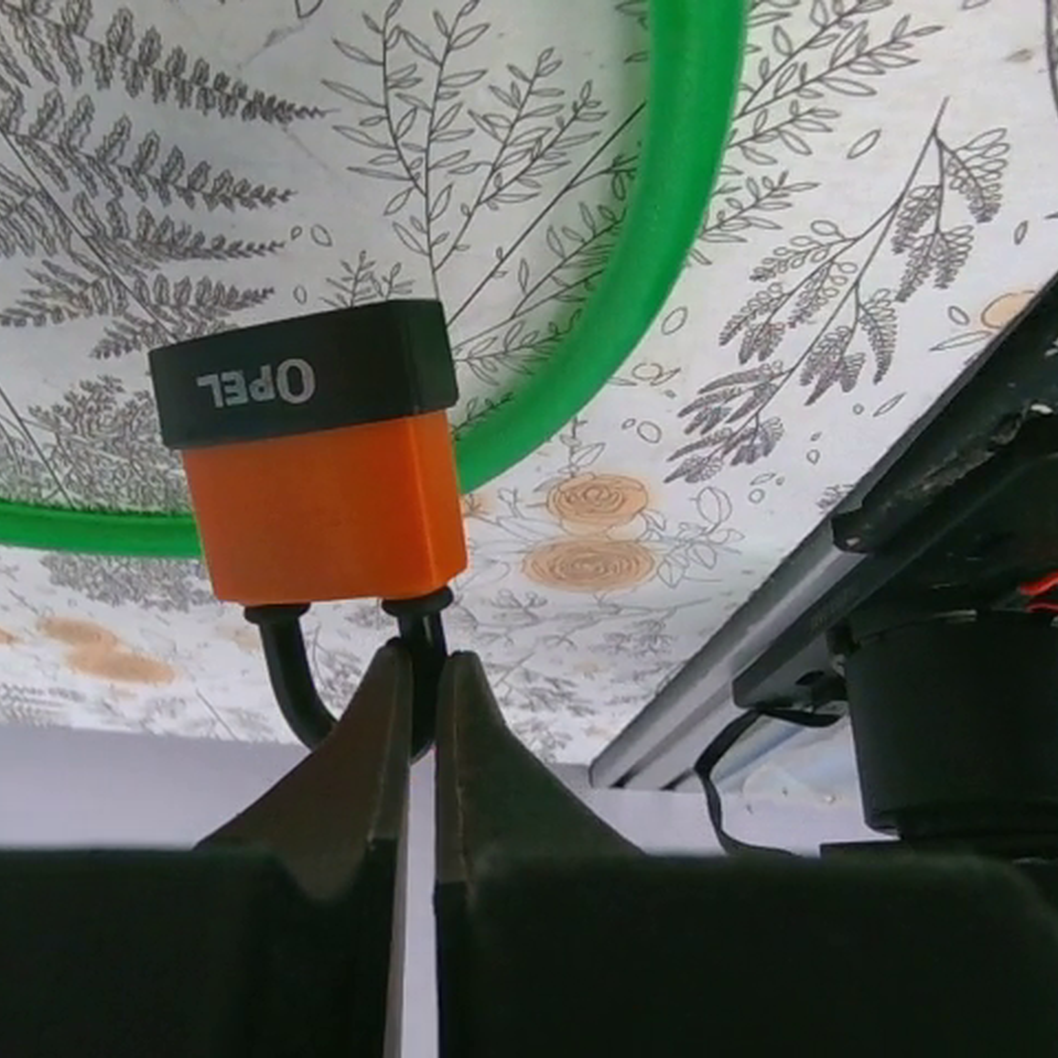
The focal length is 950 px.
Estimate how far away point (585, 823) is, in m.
0.079
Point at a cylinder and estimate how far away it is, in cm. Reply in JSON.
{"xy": [979, 761], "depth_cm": 24.4}
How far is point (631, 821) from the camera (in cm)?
56.5
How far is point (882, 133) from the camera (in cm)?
14.1
